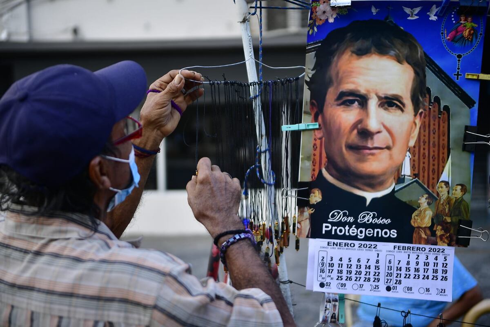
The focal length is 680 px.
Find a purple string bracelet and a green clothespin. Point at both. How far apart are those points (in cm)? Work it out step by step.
Purple string bracelet: pixel (171, 101), depth ≈ 132.4 cm
Green clothespin: pixel (300, 127), depth ≈ 124.9 cm
Offset across the image ≈ 25.0 cm
Depth offset = 132.4 - 124.9 = 7.5 cm
Straight-line distance = sqrt(offset across the image^2 + depth offset^2) = sqrt(25.0^2 + 7.5^2) = 26.1 cm
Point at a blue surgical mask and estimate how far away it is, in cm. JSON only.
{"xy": [128, 189], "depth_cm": 108.6}
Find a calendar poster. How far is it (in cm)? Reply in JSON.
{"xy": [381, 269], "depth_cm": 123.3}
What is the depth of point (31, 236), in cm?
95.7
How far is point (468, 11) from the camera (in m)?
1.208
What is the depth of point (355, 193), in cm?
124.6
